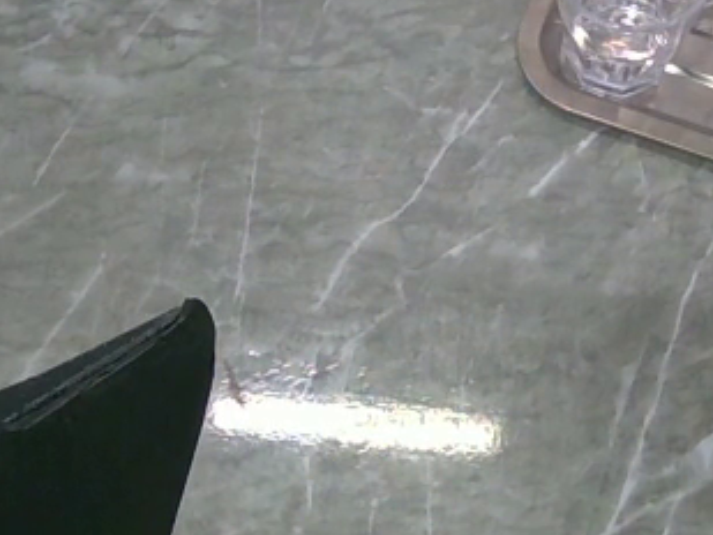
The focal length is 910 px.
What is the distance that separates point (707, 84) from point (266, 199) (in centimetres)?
20.5

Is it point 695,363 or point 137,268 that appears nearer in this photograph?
point 695,363

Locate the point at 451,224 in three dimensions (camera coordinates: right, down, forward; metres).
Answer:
(0.041, -0.018, 0.388)

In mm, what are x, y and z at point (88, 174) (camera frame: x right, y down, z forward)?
(-116, -42, 419)

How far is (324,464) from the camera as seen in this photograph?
14.44 inches

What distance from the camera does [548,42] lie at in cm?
40.3

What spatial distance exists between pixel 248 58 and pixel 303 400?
161 mm

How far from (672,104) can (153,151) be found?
0.233 m

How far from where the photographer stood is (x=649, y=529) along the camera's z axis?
0.341 metres

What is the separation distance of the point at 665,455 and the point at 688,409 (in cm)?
2.1

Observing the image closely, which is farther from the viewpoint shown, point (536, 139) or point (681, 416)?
point (536, 139)

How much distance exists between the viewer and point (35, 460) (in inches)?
4.06

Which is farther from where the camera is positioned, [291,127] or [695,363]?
[291,127]

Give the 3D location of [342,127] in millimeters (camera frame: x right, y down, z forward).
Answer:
(-5, -63, 409)

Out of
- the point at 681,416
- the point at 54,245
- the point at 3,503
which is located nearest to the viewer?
the point at 3,503

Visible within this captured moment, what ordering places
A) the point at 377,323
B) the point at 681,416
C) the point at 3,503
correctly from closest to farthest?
1. the point at 3,503
2. the point at 681,416
3. the point at 377,323

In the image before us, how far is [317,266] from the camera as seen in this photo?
0.392 meters

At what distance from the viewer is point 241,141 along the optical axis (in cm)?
41.4

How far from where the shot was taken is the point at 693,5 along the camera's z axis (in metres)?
0.399

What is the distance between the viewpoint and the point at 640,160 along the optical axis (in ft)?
1.264

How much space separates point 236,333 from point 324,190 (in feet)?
0.234

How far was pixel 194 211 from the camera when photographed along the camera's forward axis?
1.335 feet

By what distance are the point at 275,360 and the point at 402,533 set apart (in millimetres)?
86
